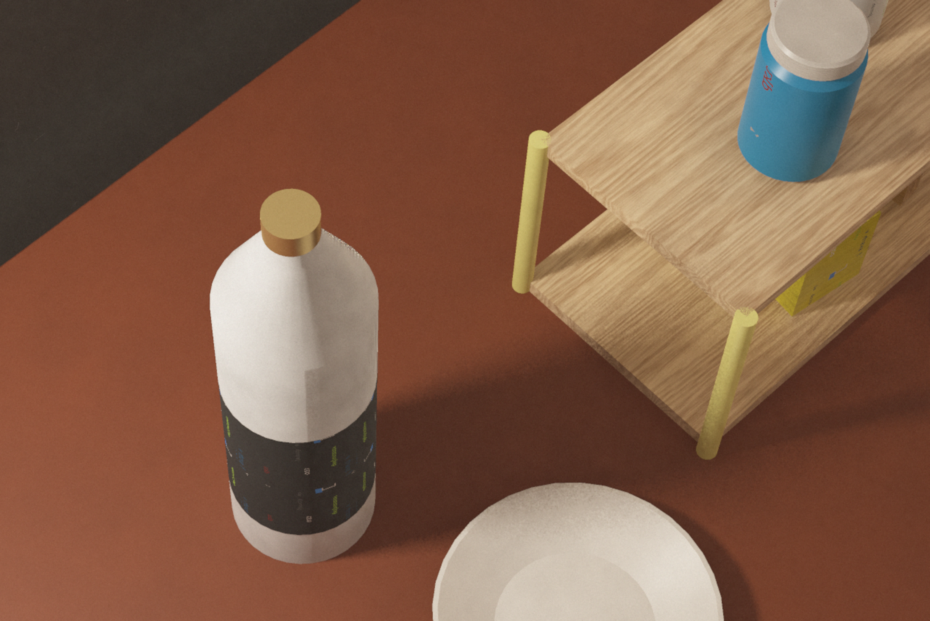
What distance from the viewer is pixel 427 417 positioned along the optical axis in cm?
134.9

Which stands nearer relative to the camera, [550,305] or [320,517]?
[320,517]

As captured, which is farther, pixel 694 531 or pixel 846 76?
pixel 694 531

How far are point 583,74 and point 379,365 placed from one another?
27.6 centimetres

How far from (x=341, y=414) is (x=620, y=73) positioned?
17.73 inches

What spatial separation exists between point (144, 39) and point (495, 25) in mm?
247

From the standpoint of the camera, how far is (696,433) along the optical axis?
134.2 centimetres

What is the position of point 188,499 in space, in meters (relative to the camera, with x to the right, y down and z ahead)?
(-0.170, 0.116, 1.311)

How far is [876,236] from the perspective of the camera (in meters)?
1.424

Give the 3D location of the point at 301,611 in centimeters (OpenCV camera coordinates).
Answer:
(-9.7, 18.0, 127.6)

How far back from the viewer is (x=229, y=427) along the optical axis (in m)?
1.188

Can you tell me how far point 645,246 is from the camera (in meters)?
1.412

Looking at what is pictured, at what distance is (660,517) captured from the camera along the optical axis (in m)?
1.292

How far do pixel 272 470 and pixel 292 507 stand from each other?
43 millimetres

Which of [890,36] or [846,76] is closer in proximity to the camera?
[846,76]

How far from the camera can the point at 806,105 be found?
1.189m

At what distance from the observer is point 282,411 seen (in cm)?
113.1

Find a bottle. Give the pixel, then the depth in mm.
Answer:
[298,383], 1106 mm
